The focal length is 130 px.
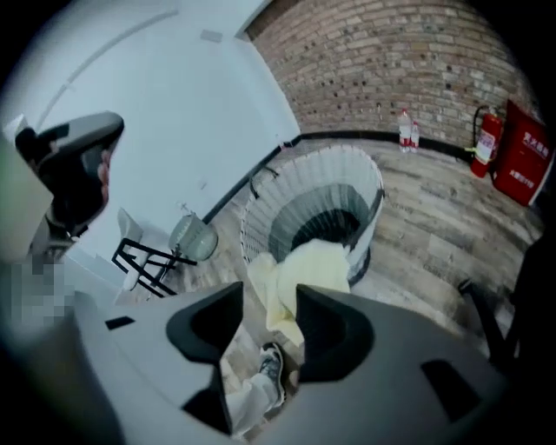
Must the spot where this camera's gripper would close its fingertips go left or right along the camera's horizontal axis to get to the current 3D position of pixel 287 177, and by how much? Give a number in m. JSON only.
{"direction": "right", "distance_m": 0.061}

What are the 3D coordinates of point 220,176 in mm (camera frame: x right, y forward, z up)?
(-523, 1223, 474)

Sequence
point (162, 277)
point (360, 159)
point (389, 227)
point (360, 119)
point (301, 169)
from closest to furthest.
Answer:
point (360, 159)
point (301, 169)
point (389, 227)
point (360, 119)
point (162, 277)

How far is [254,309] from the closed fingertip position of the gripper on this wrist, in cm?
64.3

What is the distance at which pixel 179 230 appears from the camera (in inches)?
38.89

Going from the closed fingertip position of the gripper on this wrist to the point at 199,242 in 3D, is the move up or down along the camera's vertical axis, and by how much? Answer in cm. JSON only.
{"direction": "down", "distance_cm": 10.0}

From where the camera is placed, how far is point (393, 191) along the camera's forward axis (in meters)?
0.56

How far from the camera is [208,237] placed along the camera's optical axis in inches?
40.45

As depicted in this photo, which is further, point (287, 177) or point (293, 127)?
point (293, 127)

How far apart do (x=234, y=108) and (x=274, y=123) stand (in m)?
0.47

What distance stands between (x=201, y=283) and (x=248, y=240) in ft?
2.62

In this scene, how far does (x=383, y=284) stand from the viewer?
38.9 centimetres

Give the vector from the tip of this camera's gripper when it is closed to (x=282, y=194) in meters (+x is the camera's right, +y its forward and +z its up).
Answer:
(0.044, 0.370, 0.160)

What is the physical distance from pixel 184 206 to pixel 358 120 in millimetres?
1749

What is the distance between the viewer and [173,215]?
1.08 meters

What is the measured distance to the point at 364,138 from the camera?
919 mm

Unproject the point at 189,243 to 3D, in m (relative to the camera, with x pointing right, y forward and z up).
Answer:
(-0.613, 0.879, -0.151)

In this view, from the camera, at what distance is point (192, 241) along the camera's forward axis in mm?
895

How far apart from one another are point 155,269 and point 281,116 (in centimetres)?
220.1

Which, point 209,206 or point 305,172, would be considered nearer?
point 305,172

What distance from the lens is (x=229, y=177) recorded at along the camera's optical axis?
1292 mm

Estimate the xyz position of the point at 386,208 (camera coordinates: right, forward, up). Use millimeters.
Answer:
(574, 543, 77)

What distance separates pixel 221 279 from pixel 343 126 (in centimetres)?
164.3

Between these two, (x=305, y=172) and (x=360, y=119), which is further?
(x=360, y=119)

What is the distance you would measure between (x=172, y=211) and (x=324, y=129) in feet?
5.61

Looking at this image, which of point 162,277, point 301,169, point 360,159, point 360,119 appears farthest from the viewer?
point 162,277

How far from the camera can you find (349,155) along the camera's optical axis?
0.33m
